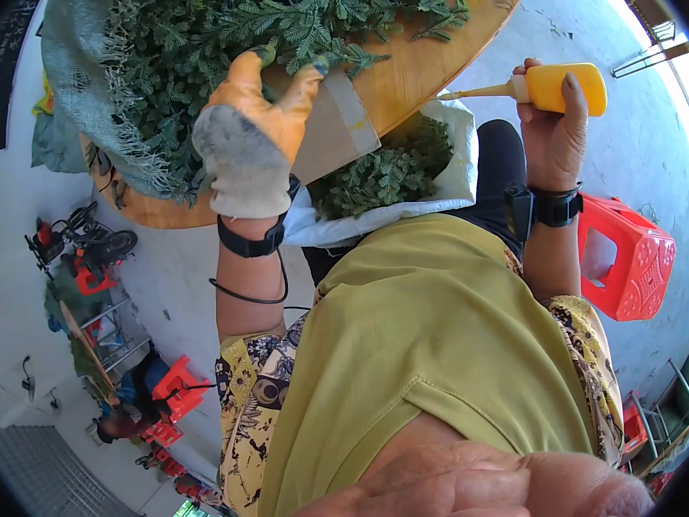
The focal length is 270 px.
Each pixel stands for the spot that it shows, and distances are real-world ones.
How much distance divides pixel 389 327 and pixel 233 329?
19.8 centimetres

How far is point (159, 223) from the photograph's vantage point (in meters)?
0.45

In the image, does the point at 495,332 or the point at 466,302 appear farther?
the point at 466,302

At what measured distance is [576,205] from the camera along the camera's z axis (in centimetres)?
20.6

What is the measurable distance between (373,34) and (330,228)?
34.6cm

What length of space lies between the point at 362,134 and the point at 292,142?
114mm

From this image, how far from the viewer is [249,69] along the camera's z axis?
147 mm

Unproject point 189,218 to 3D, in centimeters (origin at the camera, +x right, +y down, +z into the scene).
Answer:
(-28.9, -7.2, 43.0)

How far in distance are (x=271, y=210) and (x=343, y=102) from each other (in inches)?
6.42

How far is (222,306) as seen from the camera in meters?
0.30

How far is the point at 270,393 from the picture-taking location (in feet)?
0.75

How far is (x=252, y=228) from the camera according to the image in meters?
0.22

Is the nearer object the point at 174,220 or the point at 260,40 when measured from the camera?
the point at 260,40

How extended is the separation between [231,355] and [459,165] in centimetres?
42.7

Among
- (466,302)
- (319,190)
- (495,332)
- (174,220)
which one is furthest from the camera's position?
(319,190)

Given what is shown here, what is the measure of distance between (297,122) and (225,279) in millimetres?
186

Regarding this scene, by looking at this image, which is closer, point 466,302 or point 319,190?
point 466,302

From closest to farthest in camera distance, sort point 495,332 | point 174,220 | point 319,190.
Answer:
point 495,332, point 174,220, point 319,190

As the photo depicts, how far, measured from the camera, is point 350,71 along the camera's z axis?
0.25 meters

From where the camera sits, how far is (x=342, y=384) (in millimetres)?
206

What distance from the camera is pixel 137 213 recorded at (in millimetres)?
470

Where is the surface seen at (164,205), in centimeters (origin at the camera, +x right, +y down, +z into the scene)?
(-35.8, -10.4, 43.4)

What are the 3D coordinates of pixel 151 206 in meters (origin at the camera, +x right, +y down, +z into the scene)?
(-0.410, -0.107, 0.447)
